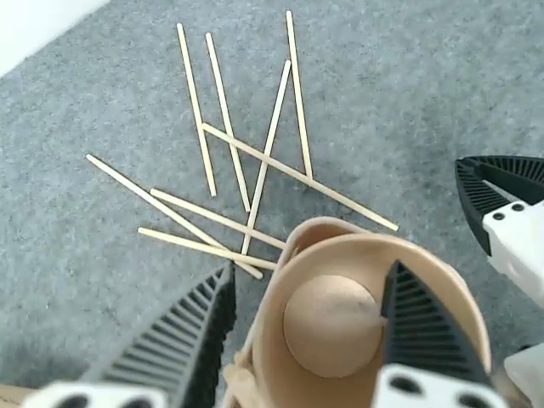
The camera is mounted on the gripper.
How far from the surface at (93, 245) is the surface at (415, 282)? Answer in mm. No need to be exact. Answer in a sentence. The vector from the surface at (415, 282) to the surface at (93, 245) has a length of 283 mm.
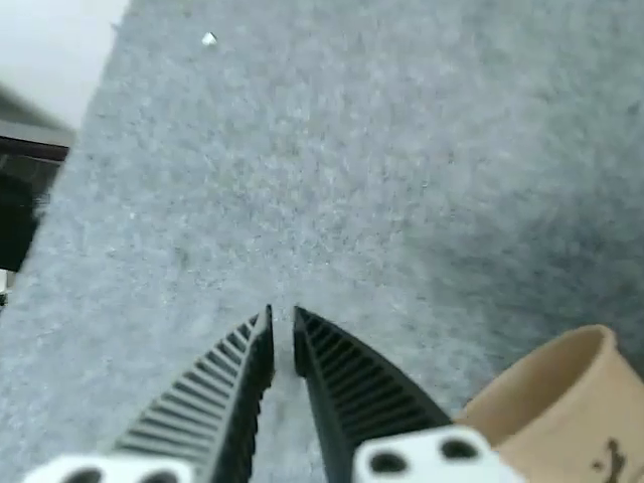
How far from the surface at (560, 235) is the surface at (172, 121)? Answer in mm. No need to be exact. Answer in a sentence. The vector from the surface at (172, 121) to the surface at (560, 235) has a length of 270 mm.
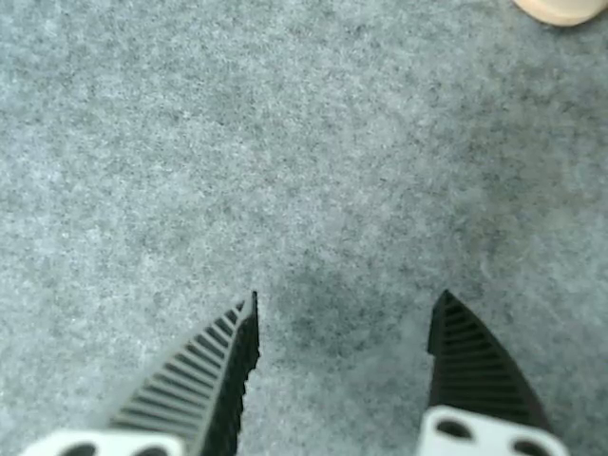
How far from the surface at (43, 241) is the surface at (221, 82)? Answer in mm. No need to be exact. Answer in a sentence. The vector from the surface at (221, 82) to the surface at (43, 241) has a length of 78 mm.
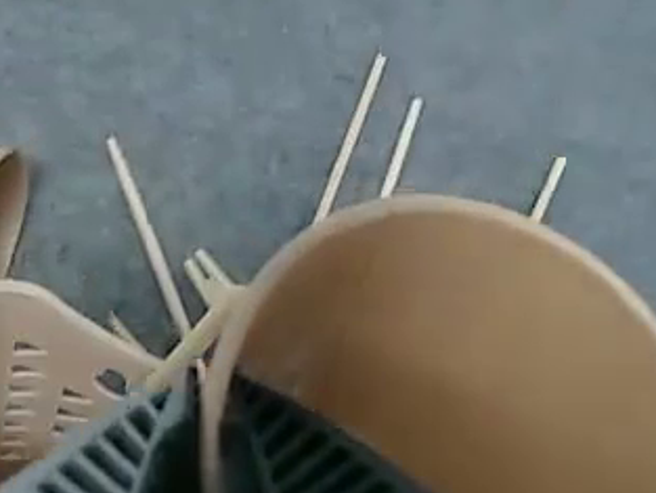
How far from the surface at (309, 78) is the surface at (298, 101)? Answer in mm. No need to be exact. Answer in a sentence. The vector from the surface at (298, 101) to the surface at (309, 78) has a length of 16 mm.
